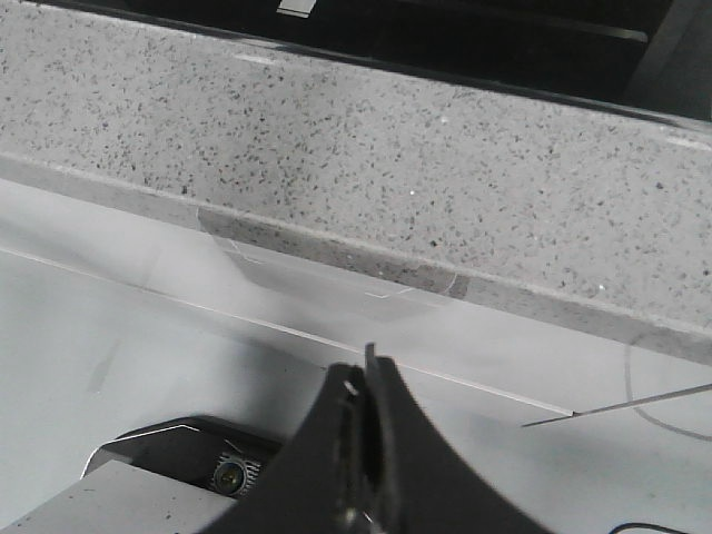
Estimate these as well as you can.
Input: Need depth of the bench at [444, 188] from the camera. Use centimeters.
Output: 23.3
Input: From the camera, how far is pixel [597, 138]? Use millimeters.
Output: 234
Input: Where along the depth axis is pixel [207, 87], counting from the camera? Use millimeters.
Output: 260
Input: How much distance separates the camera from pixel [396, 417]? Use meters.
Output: 0.088
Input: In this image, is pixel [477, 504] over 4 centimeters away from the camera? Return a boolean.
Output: true
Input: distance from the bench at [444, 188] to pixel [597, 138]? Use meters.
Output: 0.068
